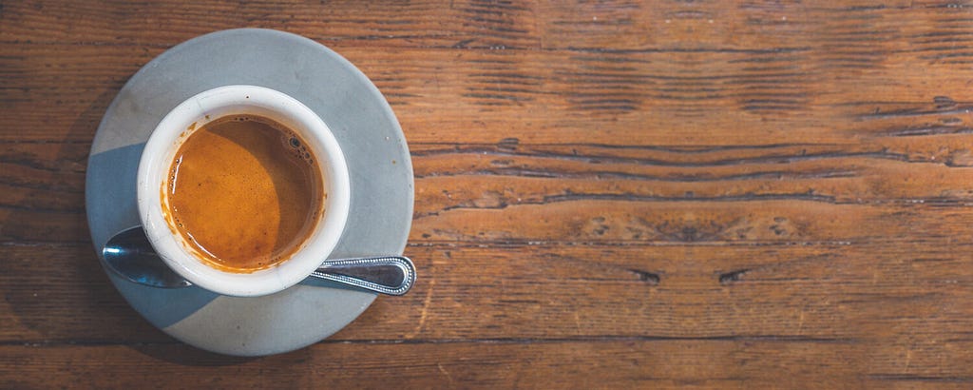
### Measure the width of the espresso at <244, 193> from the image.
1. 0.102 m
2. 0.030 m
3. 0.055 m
3

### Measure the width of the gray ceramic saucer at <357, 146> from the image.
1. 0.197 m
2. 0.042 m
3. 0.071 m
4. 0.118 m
4

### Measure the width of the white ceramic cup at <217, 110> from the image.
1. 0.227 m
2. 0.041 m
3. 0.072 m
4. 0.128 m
3

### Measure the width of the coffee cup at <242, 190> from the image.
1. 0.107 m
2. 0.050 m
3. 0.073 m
3

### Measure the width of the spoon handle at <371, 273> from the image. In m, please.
0.012 m

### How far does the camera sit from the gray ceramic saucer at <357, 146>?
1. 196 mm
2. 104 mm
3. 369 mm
3

